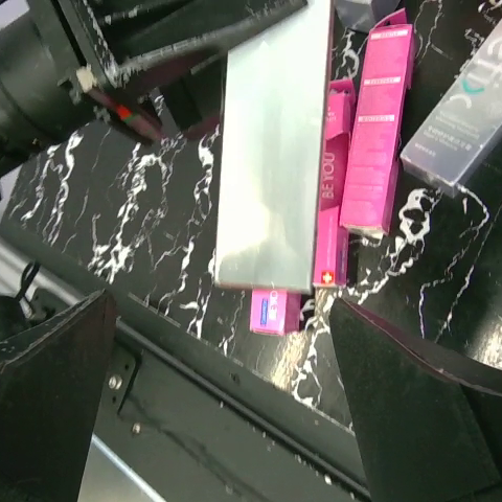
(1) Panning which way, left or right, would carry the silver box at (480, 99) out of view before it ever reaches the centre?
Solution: left
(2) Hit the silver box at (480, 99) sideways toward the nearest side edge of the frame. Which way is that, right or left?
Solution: right
